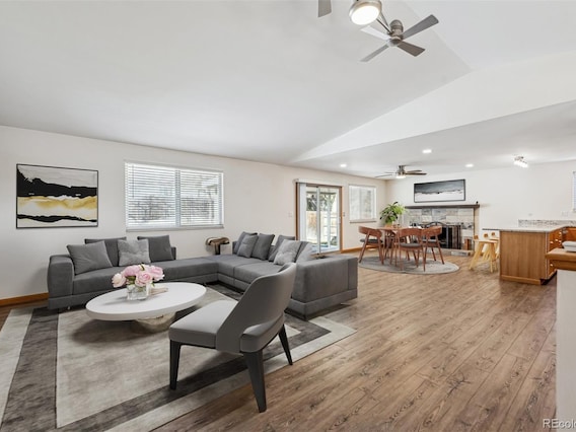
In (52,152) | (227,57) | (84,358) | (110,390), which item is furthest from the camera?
(52,152)

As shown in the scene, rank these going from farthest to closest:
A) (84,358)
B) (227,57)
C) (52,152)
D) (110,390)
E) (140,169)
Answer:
(140,169) → (52,152) → (227,57) → (84,358) → (110,390)

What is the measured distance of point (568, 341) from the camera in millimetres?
1110

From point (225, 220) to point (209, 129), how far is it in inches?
86.3

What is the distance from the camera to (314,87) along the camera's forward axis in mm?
3514

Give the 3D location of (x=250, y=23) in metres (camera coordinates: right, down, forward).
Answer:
(-0.33, -1.71, 2.46)

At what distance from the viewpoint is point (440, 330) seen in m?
2.94

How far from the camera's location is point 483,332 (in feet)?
9.49

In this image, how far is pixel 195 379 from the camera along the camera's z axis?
2.06m

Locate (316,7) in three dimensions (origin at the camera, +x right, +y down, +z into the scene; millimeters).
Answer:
(246, -1795, 2393)

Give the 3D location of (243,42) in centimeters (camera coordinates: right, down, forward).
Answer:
(-42, -166, 264)

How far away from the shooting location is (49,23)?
2199 millimetres

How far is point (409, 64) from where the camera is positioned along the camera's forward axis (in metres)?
3.25

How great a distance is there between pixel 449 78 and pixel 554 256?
3444 mm

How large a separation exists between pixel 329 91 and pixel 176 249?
387cm

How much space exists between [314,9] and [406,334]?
3.17 meters

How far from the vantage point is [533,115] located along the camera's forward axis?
3365 mm

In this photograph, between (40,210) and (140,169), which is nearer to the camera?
(40,210)

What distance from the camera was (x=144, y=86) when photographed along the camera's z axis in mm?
3094

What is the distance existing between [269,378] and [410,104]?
410cm

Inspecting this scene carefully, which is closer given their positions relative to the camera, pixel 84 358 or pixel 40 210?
pixel 84 358

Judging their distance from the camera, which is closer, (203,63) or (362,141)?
(203,63)

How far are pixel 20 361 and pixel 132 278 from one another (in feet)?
3.35
